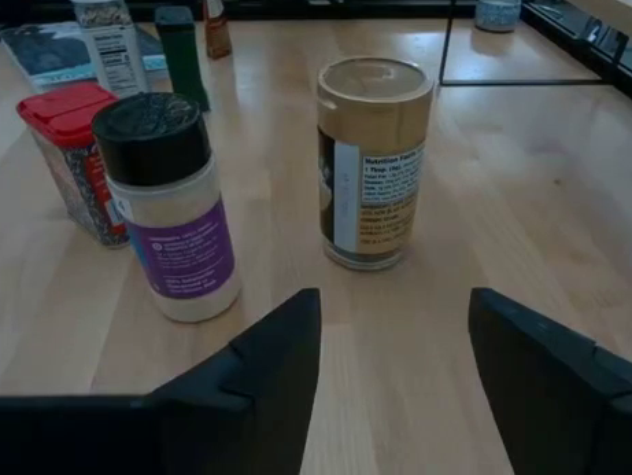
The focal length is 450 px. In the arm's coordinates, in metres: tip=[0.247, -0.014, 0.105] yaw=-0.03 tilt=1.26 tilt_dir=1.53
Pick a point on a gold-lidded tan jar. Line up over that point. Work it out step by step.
Gold-lidded tan jar: pixel (372, 89)
Where the gripper would land: below the image
Offset right in the image ≈ -0.002 m
Offset up in the image ≈ 0.145 m
Image right, in the arm's axes = (cos(yaw), sin(yaw)) = (cos(-0.03), sin(-0.03)) = (1.000, -0.030)
Image up, in the arm's axes = (-sin(yaw), cos(yaw)) = (0.030, 1.000)
Move = offset right × image right + offset up × image up = -0.002 × (1.000, -0.030) + 0.145 × (0.030, 1.000) = (0.002, 0.145) m
Target = tip + move = (0.247, -0.014) + (0.002, 0.145) = (0.249, 0.131) m
Distance to move = √(0.002² + 0.145²) = 0.145 m
Lined up to begin with (within 0.02 m)? 0.145 ≥ 0.02, so no
